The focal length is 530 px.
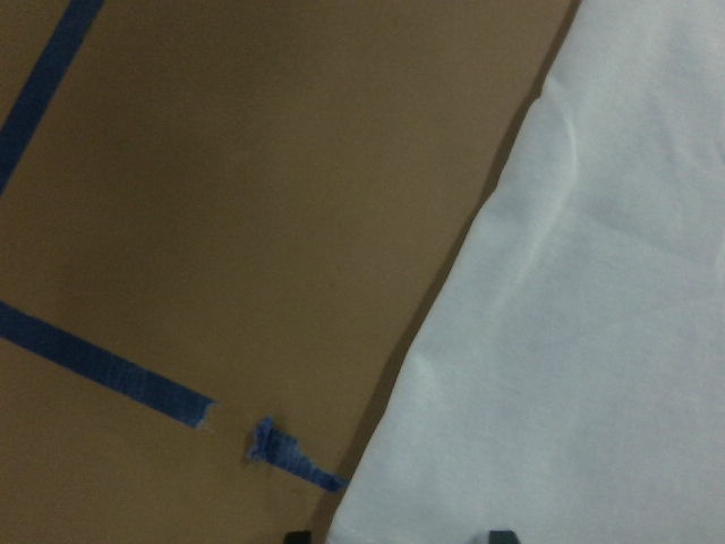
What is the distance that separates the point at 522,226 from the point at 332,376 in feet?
0.250

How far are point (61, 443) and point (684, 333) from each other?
19.6cm

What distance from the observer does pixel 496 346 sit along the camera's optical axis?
164 mm

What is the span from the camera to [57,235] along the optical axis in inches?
6.49

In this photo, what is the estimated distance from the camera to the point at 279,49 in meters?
0.170

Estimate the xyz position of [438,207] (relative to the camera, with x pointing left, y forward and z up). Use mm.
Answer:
(-24, 167, 21)

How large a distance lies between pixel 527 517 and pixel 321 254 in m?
0.102

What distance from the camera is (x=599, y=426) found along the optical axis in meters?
0.163

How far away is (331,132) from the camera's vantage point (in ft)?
0.552

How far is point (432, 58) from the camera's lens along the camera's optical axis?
0.170m

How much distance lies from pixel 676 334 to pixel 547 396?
0.045m

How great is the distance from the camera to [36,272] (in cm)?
16.4

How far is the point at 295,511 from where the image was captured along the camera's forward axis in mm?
160

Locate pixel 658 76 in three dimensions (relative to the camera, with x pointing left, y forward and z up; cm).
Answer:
(-9.6, 17.1, 6.5)

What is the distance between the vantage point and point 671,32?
0.172m

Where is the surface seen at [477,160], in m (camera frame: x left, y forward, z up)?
(-0.036, 0.168, 0.037)

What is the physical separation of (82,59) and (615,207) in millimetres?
177

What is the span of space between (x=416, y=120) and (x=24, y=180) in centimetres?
12.6
